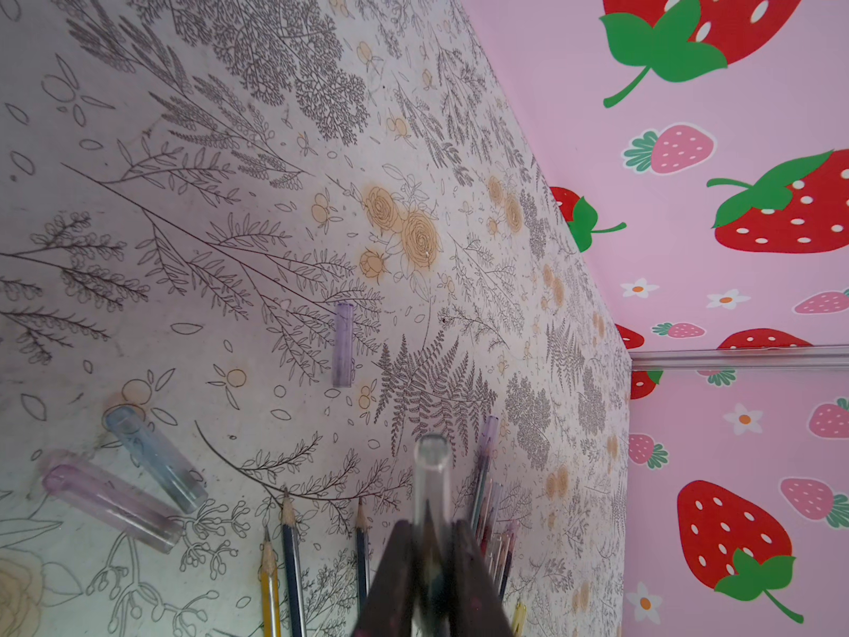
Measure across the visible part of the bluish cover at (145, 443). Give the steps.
True size ≈ 4.9 cm
Edge pixels: (112, 408), (203, 504)
Apparent size = √((203 - 112)² + (504 - 408)²) = 132 px
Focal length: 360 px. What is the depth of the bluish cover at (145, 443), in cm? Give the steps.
Depth = focal length × true size / apparent size = 360 × 4.9 / 132 = 13.4 cm
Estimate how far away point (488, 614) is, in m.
0.063
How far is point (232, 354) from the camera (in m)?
0.162
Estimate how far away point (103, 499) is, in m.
0.122
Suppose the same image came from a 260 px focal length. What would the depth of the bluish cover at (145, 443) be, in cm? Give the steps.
Depth = focal length × true size / apparent size = 260 × 4.9 / 132 = 9.7 cm
